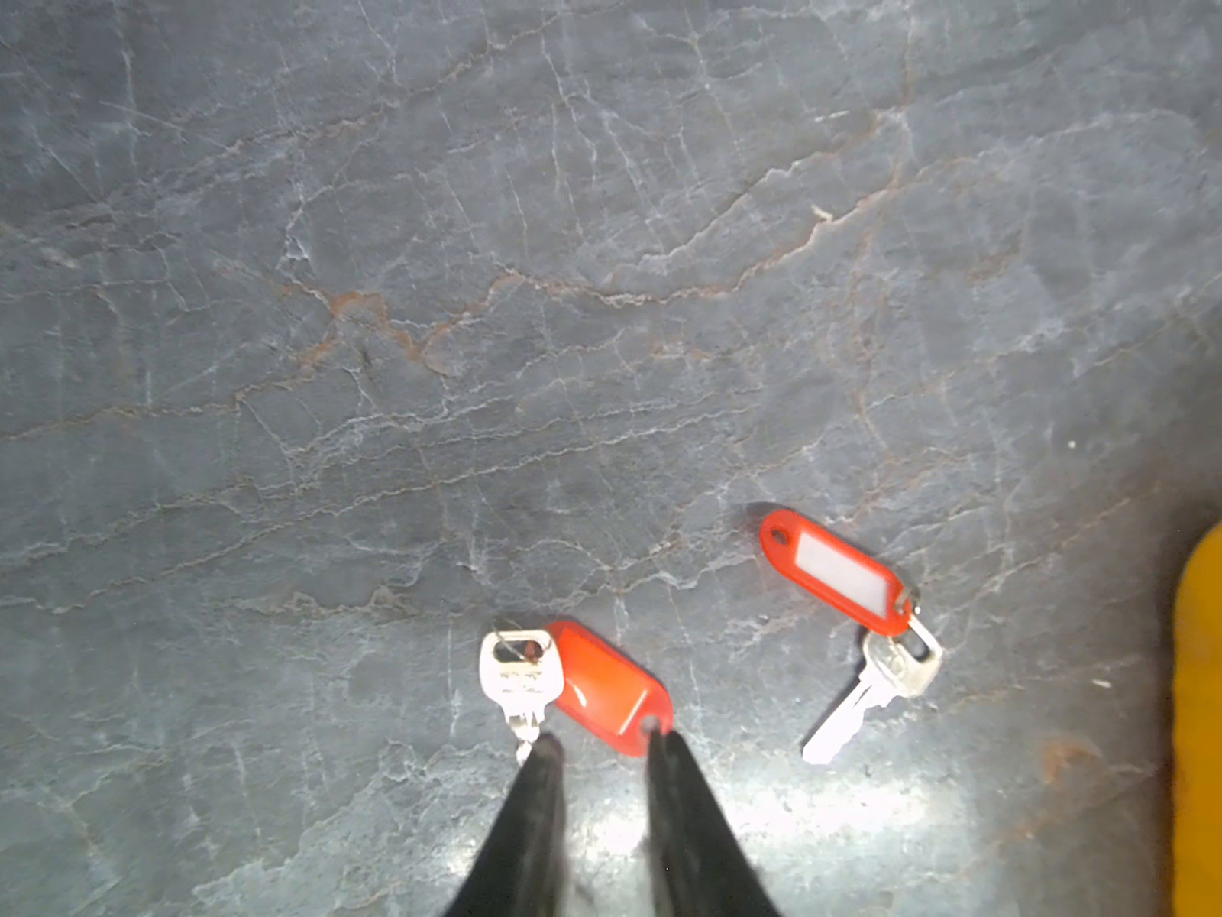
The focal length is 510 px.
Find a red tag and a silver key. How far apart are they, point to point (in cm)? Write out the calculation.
Red tag: at (811, 555), depth ≈ 15.2 cm
Silver key: at (521, 670), depth ≈ 15.0 cm
Gap in the image plane ≈ 9.1 cm
Depth gap = 15.2 − 15.0 = 0.2 cm
Straight-line distance = √(gap in the image plane² + depth gap²) = √(9.1² + 0.2²) = 9.1 cm
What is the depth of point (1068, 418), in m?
0.166
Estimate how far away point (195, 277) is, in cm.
15.2
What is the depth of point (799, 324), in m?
0.162
